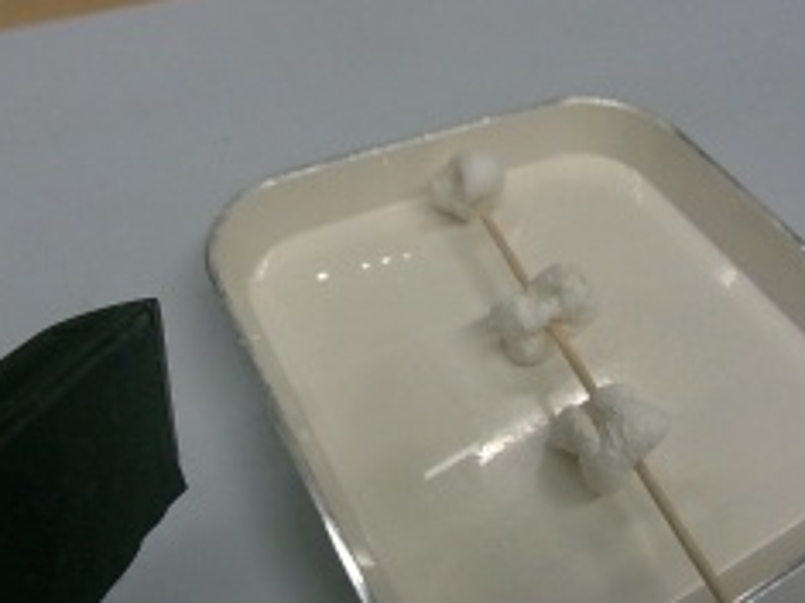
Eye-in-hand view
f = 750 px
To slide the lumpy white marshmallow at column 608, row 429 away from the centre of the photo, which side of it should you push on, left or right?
left
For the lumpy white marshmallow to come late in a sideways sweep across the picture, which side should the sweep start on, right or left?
left
